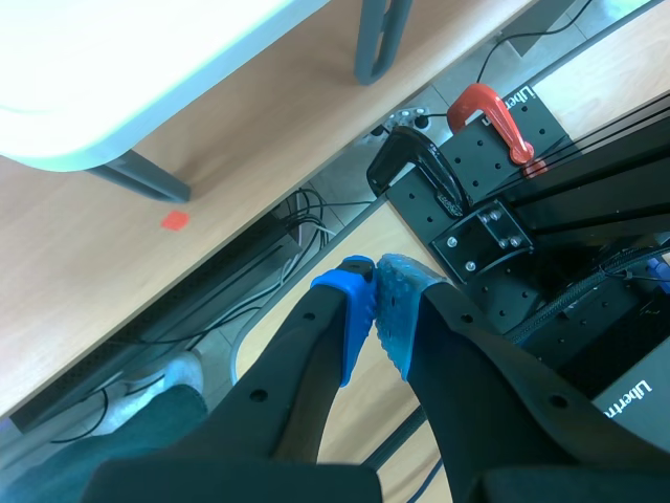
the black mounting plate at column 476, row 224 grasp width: 0.052 m
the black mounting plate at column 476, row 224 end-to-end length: 0.079 m
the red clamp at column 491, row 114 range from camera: 0.411 m
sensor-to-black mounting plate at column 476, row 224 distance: 0.399 m
